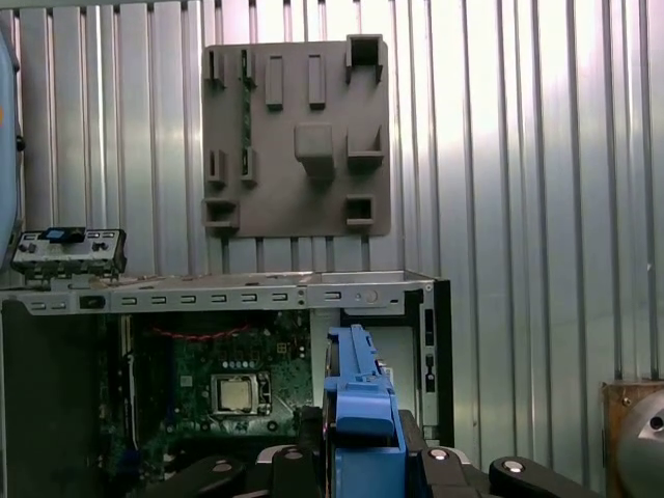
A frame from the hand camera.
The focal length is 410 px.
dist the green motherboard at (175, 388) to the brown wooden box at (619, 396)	49 cm.
